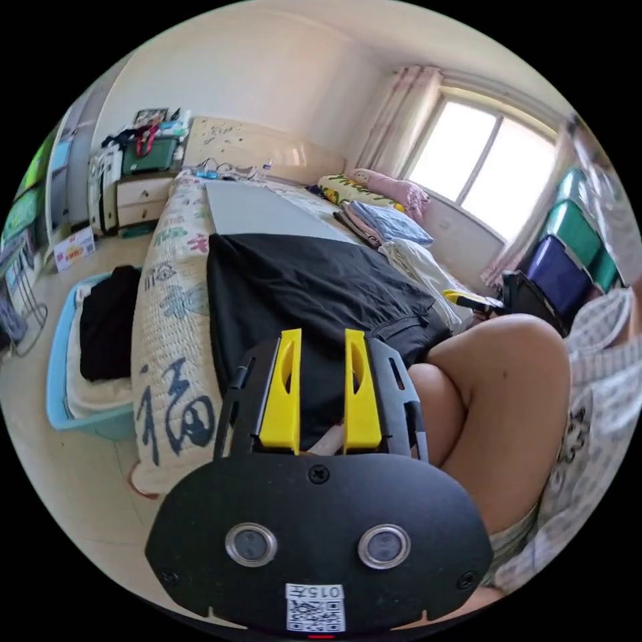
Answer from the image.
[request] i need the depth for the spot at x=485, y=270
[reply] Maybe 1.39 m.
[request] i need the depth for the spot at x=473, y=275
[reply] Maybe 1.53 m.
[request] i need the depth for the spot at x=214, y=393
[reply] Maybe 0.17 m.
[request] i need the depth for the spot at x=295, y=171
[reply] Maybe 2.04 m.
